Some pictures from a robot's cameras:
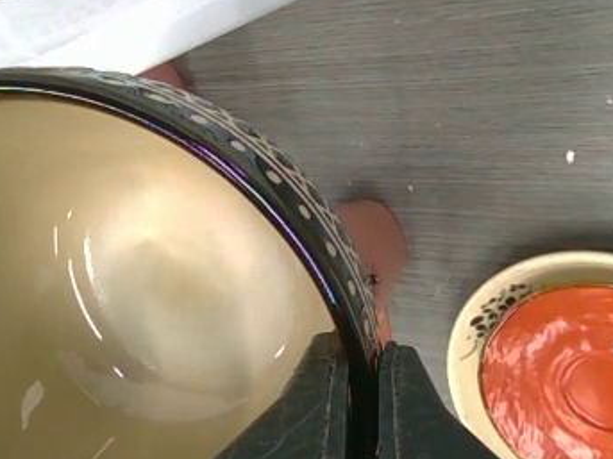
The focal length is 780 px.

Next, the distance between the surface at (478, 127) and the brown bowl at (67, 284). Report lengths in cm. ~21.8 cm
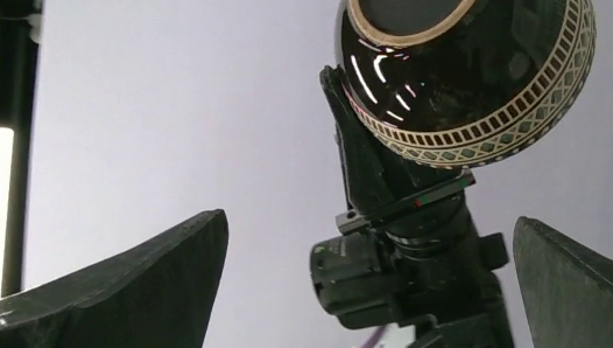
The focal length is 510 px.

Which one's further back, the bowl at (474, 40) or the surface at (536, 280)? The bowl at (474, 40) is the more distant one.
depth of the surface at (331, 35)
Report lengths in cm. Somewhere near 80.3 cm.
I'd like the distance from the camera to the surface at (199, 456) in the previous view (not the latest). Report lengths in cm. About 16.9 cm from the camera.
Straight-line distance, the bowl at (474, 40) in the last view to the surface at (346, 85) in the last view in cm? Around 6.1 cm.
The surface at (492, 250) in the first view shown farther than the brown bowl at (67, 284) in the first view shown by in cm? by 18.8 cm
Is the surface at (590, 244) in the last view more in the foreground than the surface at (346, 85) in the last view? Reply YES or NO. NO.
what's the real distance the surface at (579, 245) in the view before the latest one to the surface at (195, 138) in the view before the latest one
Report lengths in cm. My estimate is 25.5 cm.
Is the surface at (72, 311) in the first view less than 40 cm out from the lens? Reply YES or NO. YES.
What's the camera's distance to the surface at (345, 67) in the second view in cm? Approximately 20.3 cm.
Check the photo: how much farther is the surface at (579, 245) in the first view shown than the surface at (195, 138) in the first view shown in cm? About 21.3 cm further away.
